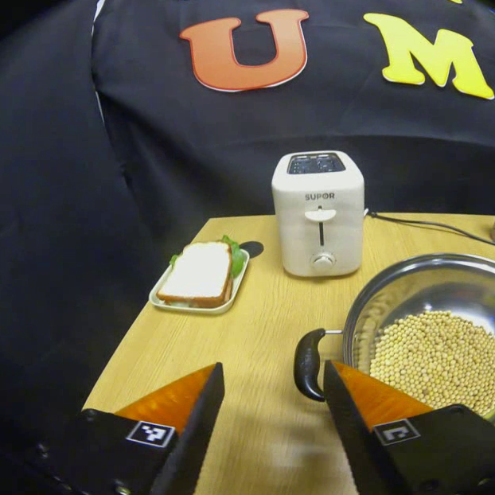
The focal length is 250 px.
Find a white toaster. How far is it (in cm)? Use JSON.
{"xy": [316, 177], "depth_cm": 29.5}
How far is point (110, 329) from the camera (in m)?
0.541
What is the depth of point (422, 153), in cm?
48.0
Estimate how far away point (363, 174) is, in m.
0.538
